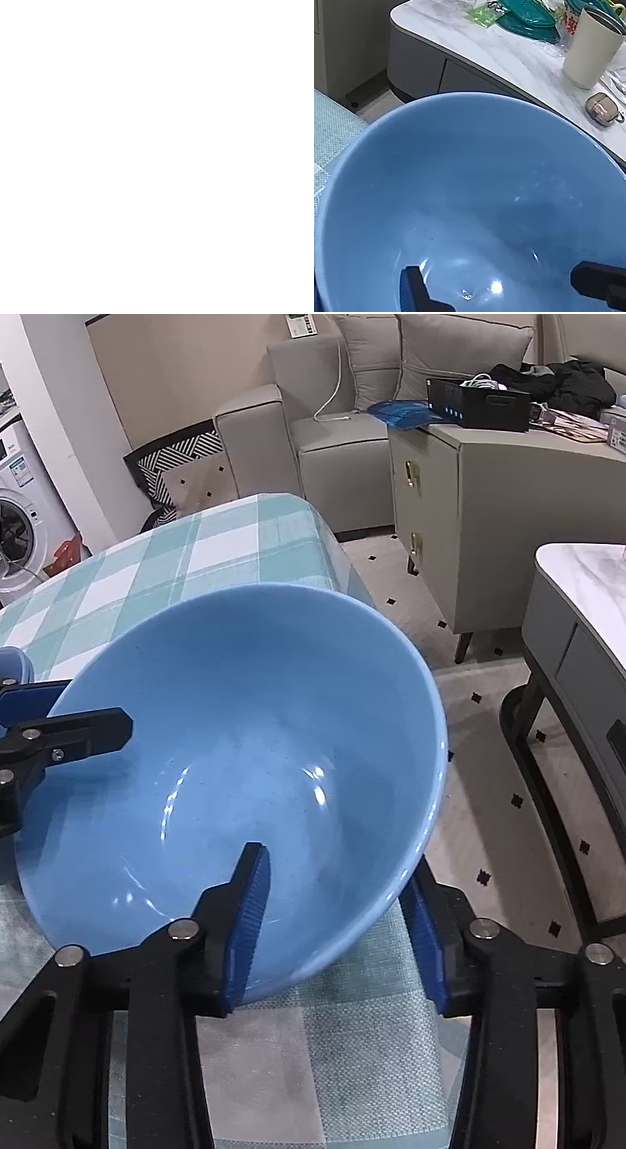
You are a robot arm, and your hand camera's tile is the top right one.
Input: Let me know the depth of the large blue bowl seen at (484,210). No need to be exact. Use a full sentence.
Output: From where the picture was taken, the large blue bowl seen at (484,210) is about 20 cm away.
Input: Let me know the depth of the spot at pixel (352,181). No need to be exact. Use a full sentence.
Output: From where the picture was taken, the spot at pixel (352,181) is about 13 cm away.
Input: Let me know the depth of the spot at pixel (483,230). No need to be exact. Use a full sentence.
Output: From where the picture was taken, the spot at pixel (483,230) is about 20 cm away.
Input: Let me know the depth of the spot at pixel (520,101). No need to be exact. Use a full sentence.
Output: From where the picture was taken, the spot at pixel (520,101) is about 18 cm away.
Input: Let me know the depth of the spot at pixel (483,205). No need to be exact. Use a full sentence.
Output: From where the picture was taken, the spot at pixel (483,205) is about 20 cm away.
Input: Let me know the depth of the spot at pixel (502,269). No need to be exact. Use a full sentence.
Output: From where the picture was taken, the spot at pixel (502,269) is about 20 cm away.
